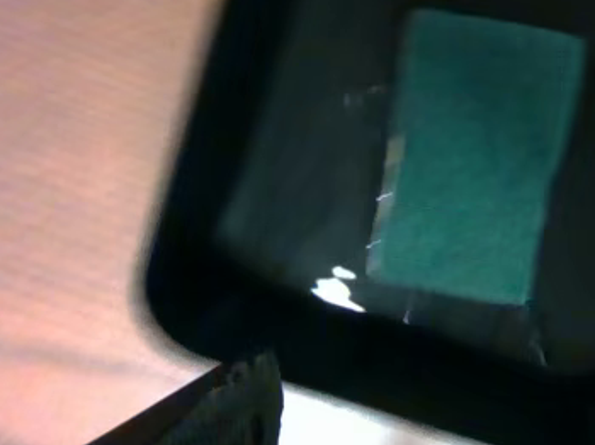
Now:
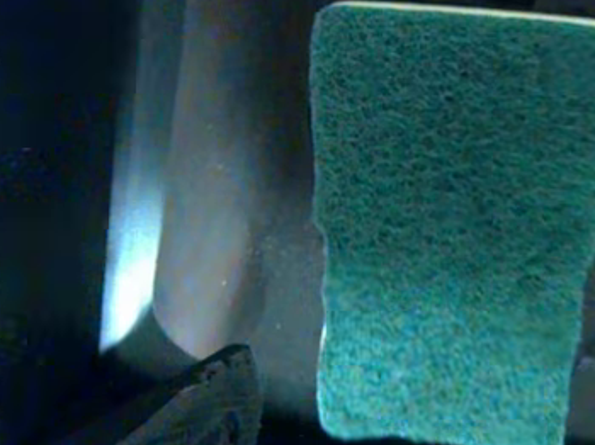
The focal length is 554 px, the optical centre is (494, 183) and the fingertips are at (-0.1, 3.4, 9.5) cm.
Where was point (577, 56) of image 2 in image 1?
[552, 50]
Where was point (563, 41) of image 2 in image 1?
[546, 41]
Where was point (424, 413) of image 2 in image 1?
[441, 269]
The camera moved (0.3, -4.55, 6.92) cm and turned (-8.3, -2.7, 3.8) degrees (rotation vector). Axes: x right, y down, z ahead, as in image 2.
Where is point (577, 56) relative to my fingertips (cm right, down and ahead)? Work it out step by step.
Match in image 1: (552, 50)
Lens distortion: small
Without the rotation = (552, 50) rotated by (8.3, 2.7, -3.8) degrees = (570, -44)
Disparity in y = -44 - 56 = -100 px
Pixels from centre = -44 - 183 = -227 px
Depth = (focal length * move down - pixels from centre * move ahead) / disparity = (554 * (-4.55) - (-227) * 6.92) / (-100) = (-2520.7 - (-1570.84)) / (-100) = -949.86 / (-100) = 9.5 cm
Right of the camera = (x - centre x) * depth / focal length = (577 - 494) * 9.5 / 554 = 1.4 cm
Down from the camera = (y - centre y) * depth / focal length = (56 - 183) * 9.5 / 554 = -2.2 cm
Offset = (right, down, depth) - fingertips = (1.4, -2.2, 9.5) - (-0.1, 3.4, 9.5) = (1.5, -5.6, 0.0) cm
If I closed now, would that point be between the fingertips? no
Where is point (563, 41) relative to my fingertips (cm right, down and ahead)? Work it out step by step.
Match in image 1: (546, 41)
Lens distortion: small
Without the rotation = (546, 41) rotated by (8.3, 2.7, -3.8) degrees = (563, -54)
Disparity in y = -54 - 41 = -95 px
Pixels from centre = -54 - 183 = -237 px
Depth = (focal length * move down - pixels from centre * move ahead) / disparity = (554 * (-4.55) - (-237) * 6.92) / (-95) = (-2520.7 - (-1640.04)) / (-95) = -880.66 / (-95) = 9.3 cm
Right of the camera = (x - centre x) * depth / focal length = (563 - 494) * 9.3 / 554 = 1.2 cm
Down from the camera = (y - centre y) * depth / focal length = (41 - 183) * 9.3 / 554 = -2.4 cm
Offset = (right, down, depth) - fingertips = (1.2, -2.4, 9.3) - (-0.1, 3.4, 9.5) = (1.3, -5.8, -0.2) cm
If I closed now, would that point be between the fingertips? no
